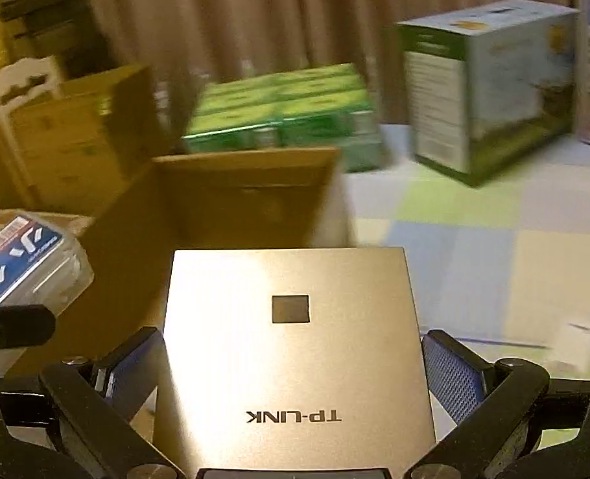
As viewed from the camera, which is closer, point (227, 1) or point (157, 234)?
point (157, 234)

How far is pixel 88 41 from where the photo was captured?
1831mm

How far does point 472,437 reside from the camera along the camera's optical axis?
0.220ft

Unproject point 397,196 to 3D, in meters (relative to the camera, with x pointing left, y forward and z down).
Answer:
(-0.132, 0.618, -0.056)

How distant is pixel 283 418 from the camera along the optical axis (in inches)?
4.87

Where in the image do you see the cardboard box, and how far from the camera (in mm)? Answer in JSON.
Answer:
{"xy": [243, 187], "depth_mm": 508}

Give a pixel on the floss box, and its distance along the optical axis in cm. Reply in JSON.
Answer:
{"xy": [3, 271], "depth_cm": 19.4}

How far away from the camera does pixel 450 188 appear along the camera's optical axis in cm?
60.6

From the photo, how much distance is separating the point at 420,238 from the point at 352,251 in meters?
0.397

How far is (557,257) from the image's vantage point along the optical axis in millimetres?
463

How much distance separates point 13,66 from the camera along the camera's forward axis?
1.336 metres

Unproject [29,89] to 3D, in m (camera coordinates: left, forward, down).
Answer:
(0.892, 1.395, -0.494)

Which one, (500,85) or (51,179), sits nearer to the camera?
(500,85)

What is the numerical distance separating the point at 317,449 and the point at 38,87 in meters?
1.675

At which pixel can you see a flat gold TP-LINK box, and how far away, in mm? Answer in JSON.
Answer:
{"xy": [295, 343], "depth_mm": 138}

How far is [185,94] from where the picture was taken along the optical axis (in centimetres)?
188.4

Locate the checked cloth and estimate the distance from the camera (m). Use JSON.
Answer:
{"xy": [522, 239], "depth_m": 0.499}

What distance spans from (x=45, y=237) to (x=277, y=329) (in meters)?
0.136

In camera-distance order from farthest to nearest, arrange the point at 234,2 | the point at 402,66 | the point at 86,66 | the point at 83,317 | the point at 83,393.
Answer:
the point at 86,66 > the point at 234,2 > the point at 402,66 > the point at 83,317 > the point at 83,393

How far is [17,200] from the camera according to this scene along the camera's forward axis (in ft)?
5.083

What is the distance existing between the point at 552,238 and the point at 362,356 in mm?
444
